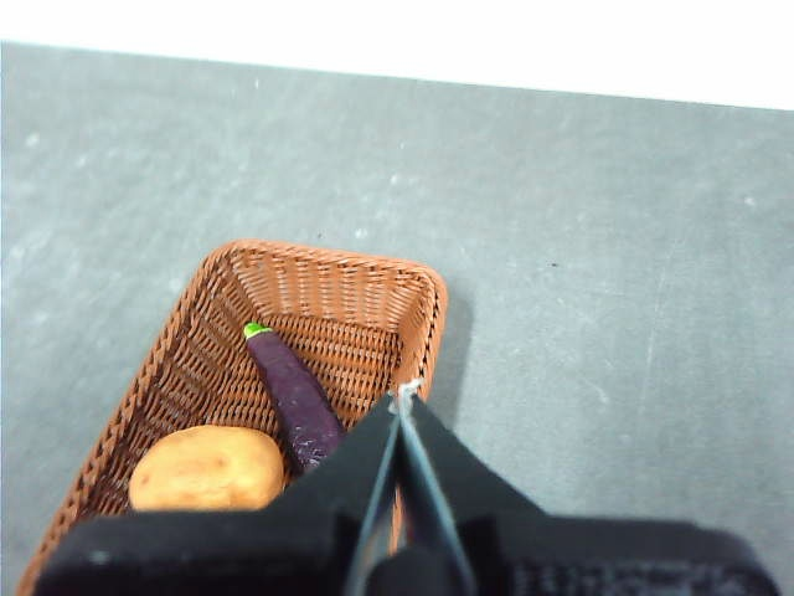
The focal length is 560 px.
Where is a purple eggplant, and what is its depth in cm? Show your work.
Position in the image: (294, 395)
Edge pixels: (274, 404), (322, 386)
Span in the image = sqrt((322 - 274)^2 + (404 - 386)^2) = 51 px
Physical span: about 3.3 cm
Depth = focal length * physical span / span in the image = 560 * 3.3 / 51 = 36.2 cm
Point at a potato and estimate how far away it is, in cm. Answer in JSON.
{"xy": [207, 467], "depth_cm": 32.4}
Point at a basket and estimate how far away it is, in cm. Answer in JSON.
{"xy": [336, 292], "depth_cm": 44.7}
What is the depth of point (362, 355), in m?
0.439
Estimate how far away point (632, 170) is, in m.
0.585
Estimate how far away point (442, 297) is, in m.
0.410
